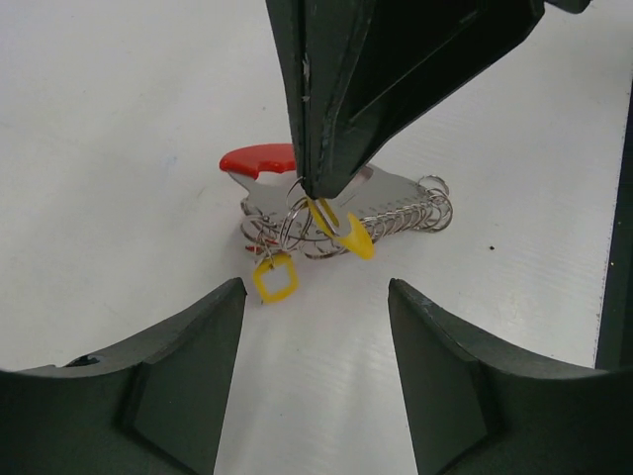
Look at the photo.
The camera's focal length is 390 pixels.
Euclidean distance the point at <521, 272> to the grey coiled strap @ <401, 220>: 3.3 inches
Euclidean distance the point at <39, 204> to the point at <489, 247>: 12.1 inches
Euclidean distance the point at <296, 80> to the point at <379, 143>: 1.3 inches
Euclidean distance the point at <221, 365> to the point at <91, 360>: 2.0 inches
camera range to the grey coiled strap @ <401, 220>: 9.5 inches
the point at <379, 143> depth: 4.8 inches
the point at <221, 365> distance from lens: 4.8 inches
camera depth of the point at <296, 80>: 4.0 inches
